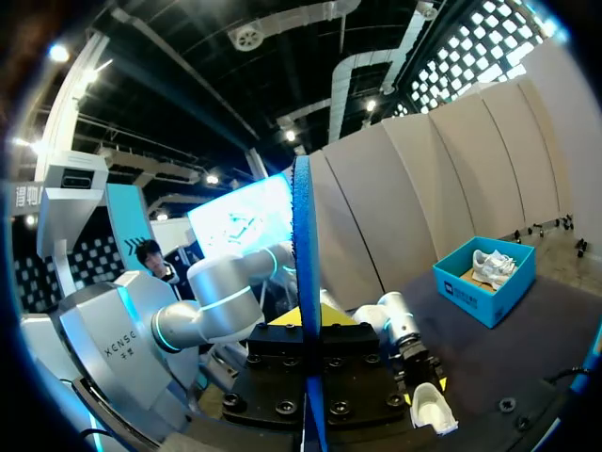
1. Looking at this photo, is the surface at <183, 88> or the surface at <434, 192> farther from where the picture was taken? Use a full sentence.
In terms of distance to the camera, between the surface at <183, 88> and the surface at <434, 192> the larger belongs to the surface at <183, 88>.
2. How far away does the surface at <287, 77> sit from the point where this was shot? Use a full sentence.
The picture puts the surface at <287, 77> at a depth of 353 cm.
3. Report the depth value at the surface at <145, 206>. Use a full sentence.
The distance between the lens and the surface at <145, 206> is 196 cm.
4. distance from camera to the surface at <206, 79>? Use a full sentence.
The camera is separated from the surface at <206, 79> by 261 cm.
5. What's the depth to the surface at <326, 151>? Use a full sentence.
The surface at <326, 151> appears at a camera distance of 190 cm.
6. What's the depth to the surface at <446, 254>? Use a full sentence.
Along the camera's viewing axis, the surface at <446, 254> is 178 cm out.
